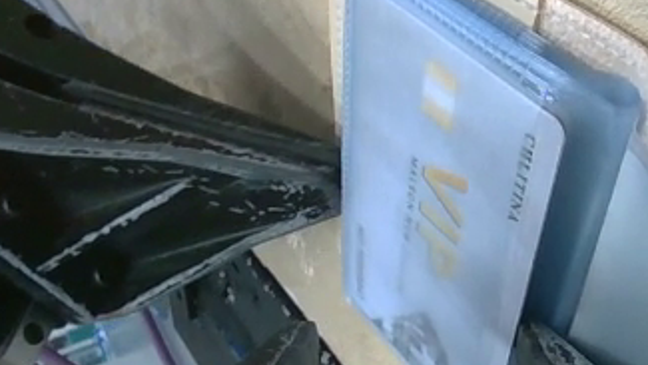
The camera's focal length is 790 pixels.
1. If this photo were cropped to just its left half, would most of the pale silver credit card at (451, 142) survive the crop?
no
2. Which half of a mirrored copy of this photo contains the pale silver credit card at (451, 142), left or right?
left
